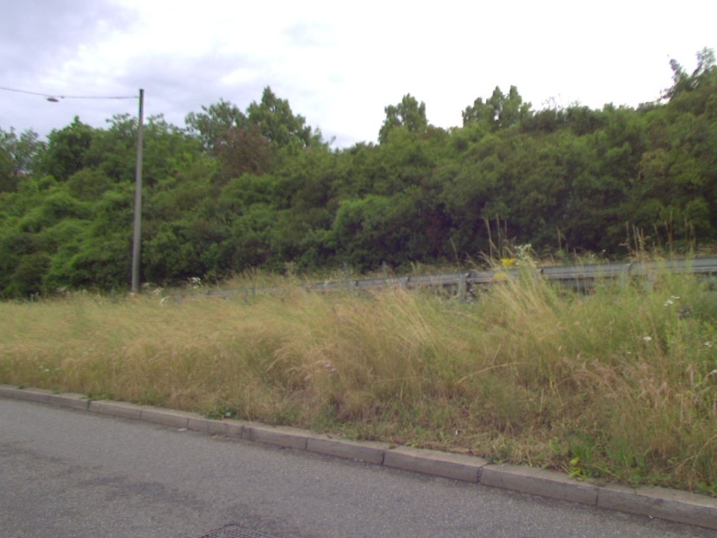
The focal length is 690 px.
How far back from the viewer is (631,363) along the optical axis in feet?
20.4

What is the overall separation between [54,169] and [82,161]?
121 inches

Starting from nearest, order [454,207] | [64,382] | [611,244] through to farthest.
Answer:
[64,382] → [611,244] → [454,207]

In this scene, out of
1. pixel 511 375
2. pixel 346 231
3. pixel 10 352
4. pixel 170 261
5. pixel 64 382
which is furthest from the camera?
pixel 170 261

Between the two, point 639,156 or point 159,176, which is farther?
point 159,176

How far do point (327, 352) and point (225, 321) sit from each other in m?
2.74

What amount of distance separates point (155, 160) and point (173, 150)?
2390 millimetres

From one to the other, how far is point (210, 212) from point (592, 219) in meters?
21.1

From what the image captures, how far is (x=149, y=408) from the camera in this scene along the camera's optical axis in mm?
8951

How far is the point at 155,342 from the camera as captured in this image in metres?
10.6

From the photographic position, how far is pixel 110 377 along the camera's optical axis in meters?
10.4

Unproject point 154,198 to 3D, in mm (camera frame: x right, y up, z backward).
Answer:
(-14132, 4697, -49270)

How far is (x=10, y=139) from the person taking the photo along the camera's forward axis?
80.4m

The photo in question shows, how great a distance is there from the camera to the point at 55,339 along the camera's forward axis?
12.8 m

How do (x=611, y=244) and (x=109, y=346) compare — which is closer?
(x=109, y=346)

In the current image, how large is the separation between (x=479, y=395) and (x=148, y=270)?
33.9 metres

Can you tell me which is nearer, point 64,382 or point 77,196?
point 64,382

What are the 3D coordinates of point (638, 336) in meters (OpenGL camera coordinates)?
(2.75, -0.64, -6.63)

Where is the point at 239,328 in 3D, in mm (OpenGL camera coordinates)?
(-1660, -816, -9801)

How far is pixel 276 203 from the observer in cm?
3760

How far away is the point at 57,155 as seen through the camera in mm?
73864

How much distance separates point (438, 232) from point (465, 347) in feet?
69.1

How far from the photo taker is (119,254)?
134ft
